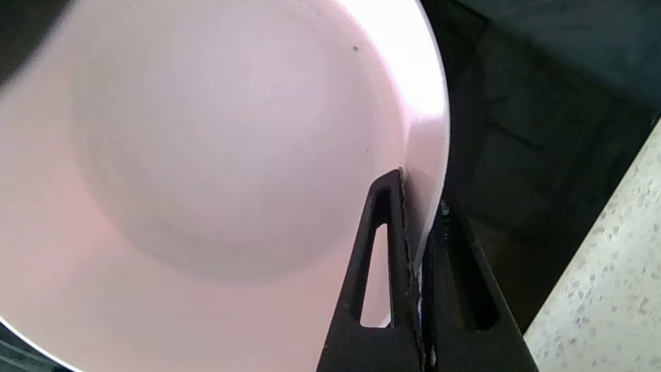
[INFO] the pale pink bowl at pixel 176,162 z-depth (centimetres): 17.1
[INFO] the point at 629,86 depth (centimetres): 15.3
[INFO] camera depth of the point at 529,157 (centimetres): 16.0
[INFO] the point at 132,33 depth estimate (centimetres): 16.0
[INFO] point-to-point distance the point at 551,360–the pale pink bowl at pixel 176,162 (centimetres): 16.6
